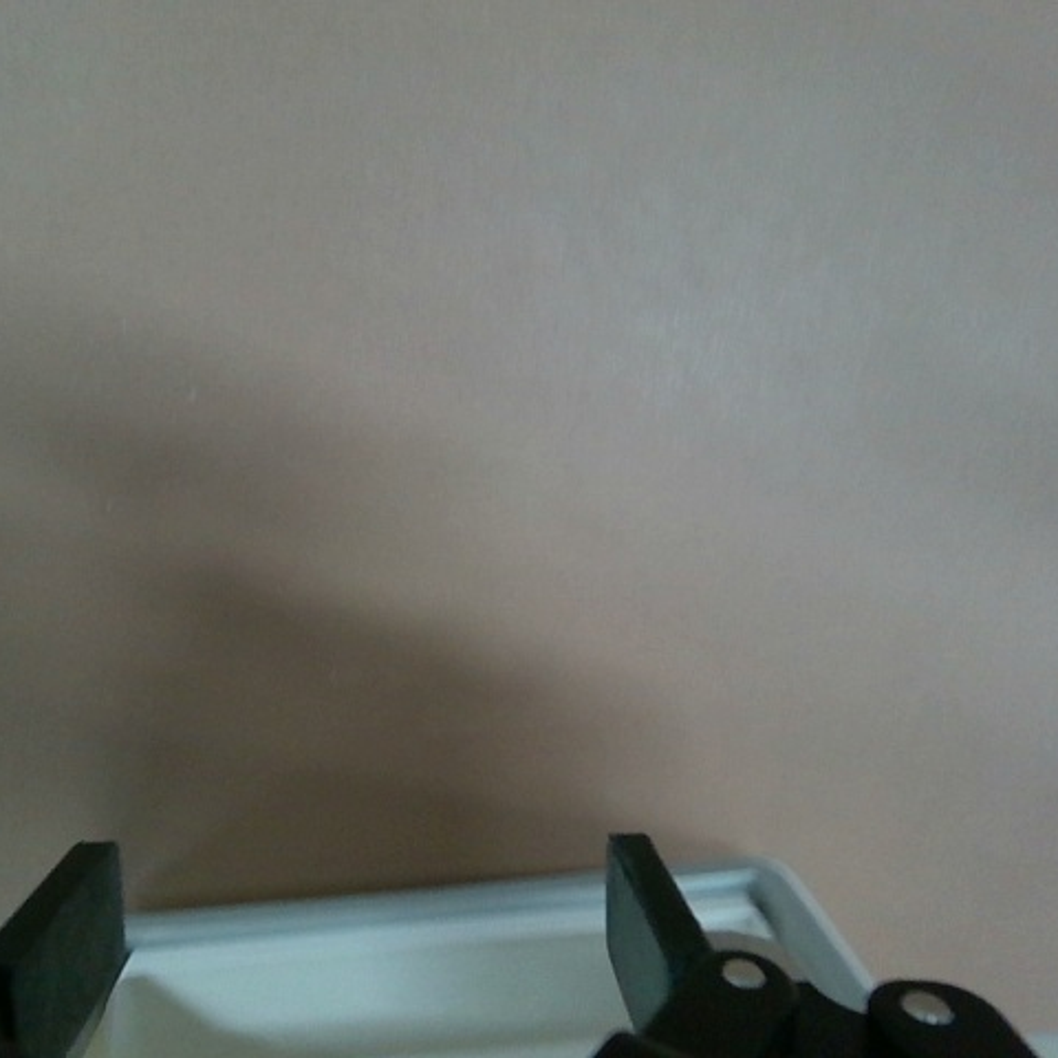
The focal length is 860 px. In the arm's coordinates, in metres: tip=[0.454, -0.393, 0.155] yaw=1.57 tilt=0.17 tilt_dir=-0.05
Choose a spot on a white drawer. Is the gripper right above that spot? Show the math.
White drawer: at (435, 973)
Going straight down, the gripper lands at: (395, 593)
Gap right in the image ≈ 0.014 m
Gap up in the image ≈ -0.145 m
Image right, in the arm's axes = (cos(yaw), sin(yaw)) = (cos(1.57), sin(1.57)) = (0.001, 1.000)
Image up, in the arm's axes = (-sin(yaw), cos(yaw)) = (-1.000, 0.001)
Move = gap right * image right + gap up * image up = 0.014 * (0.001, 1.000) + (-0.145) * (-1.000, 0.001) = (0.145, 0.014) m
New position = tip + move = (0.454, -0.393) + (0.145, 0.014) = (0.599, -0.379) m
Distance to move = sqrt(0.145^2 + 0.014^2) = 0.146 m
Lined up (within 0.02 m)? 0.146 >= 0.02, so no
